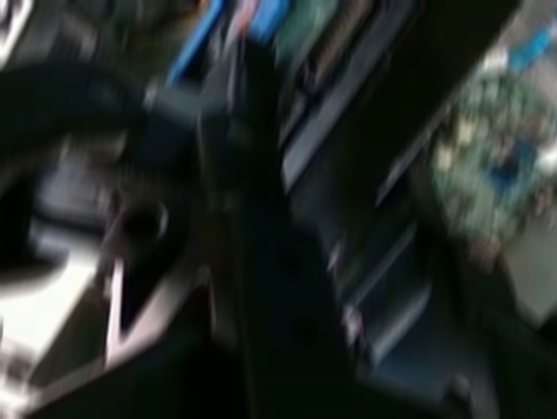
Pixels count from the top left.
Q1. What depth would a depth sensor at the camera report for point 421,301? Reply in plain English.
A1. About 5.1in.

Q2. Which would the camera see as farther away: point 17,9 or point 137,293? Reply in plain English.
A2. My answer is point 17,9.

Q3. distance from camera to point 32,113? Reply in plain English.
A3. The depth is 3.9in.

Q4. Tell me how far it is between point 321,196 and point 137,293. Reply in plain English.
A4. Approximately 1.7in.

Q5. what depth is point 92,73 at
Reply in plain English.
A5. I'd estimate 4.5in.

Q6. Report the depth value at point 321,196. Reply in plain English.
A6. Around 5.7in.

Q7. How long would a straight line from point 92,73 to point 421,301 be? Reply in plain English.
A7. Somewhere around 2.4in.

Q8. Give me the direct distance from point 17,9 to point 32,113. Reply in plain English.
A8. Just about 9.4in.

